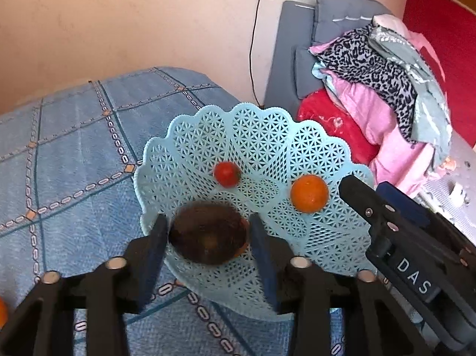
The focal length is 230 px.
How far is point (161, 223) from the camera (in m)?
0.112
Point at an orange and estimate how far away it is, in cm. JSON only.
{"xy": [309, 193], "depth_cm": 19.5}
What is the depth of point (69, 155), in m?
0.251
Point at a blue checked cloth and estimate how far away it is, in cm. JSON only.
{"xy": [43, 175], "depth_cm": 22.3}
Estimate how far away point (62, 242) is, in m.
0.173
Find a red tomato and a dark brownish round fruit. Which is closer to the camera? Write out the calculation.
Red tomato: at (226, 173), depth ≈ 22.2 cm
Dark brownish round fruit: at (208, 236), depth ≈ 10.4 cm
Depths: 10.4 < 22.2
Answer: dark brownish round fruit
